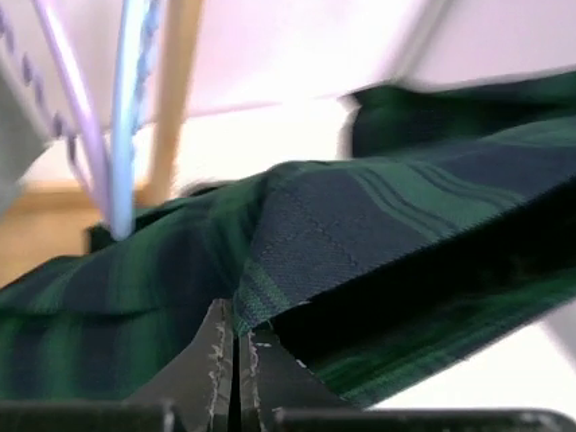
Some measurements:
Q: In this image, is the spot at (x=49, y=174) over 20 in away from the camera? (Y/N)
A: Y.
Q: Tell which is farther away: the spot at (x=199, y=354) or the spot at (x=269, y=124).
A: The spot at (x=269, y=124).
Q: From this vantage point, how far off is the spot at (x=237, y=93), in inches?
A: 35.0 in.
Q: If I'm looking through this camera, how far away is the spot at (x=117, y=194), in inches?
A: 11.0 in.
Q: Estimate the camera's range to the spot at (x=216, y=353). Answer in inches.
A: 3.8 in.
Q: Distance of the spot at (x=333, y=396) from the lens, in inches?
A: 3.1 in.
Q: How much distance lies between the spot at (x=269, y=124) and the spot at (x=216, y=353), point to point, in inches?
A: 30.0 in.
